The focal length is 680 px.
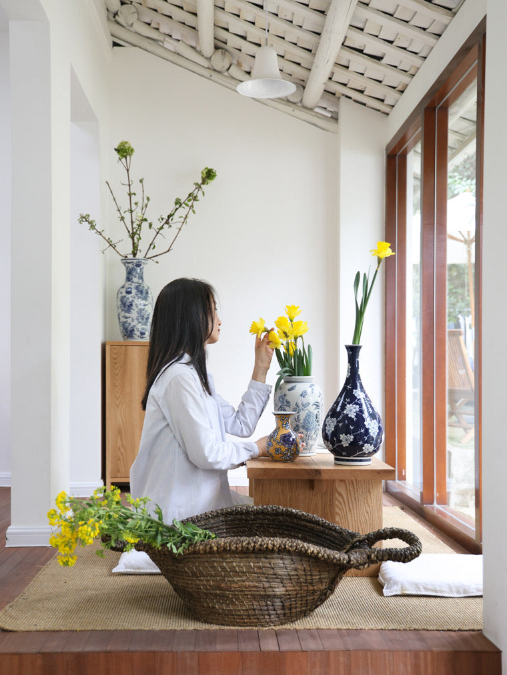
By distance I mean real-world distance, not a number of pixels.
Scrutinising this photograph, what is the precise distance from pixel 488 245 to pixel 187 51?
3.30 metres

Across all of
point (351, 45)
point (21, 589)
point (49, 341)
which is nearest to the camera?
point (21, 589)

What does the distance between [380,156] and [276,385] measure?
257 cm

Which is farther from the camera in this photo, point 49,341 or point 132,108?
point 132,108

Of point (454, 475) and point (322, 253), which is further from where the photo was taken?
point (322, 253)

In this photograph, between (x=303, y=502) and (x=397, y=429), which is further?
(x=397, y=429)

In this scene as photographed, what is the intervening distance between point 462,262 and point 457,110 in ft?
2.46

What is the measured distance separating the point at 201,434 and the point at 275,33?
2907mm

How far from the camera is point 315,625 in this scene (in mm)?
1824

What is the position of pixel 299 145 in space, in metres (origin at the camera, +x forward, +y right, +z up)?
(4.63, 0.31, 1.30)

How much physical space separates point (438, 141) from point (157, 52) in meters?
2.14

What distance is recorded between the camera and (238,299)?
15.0 ft

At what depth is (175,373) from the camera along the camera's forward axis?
2.10 metres

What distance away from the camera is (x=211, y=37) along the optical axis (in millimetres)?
4254

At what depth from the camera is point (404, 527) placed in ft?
10.3

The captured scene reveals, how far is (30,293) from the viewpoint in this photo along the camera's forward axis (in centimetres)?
275

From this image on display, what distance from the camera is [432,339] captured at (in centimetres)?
349

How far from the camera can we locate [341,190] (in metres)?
4.45

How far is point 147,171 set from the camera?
4566mm

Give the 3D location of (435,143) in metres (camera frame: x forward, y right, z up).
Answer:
(3.48, 0.93, 0.98)

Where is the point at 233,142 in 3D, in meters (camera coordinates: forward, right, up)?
(4.60, -0.13, 1.31)

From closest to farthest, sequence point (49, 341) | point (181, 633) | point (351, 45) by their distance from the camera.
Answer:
point (181, 633), point (49, 341), point (351, 45)

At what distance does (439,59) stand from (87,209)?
2150 millimetres
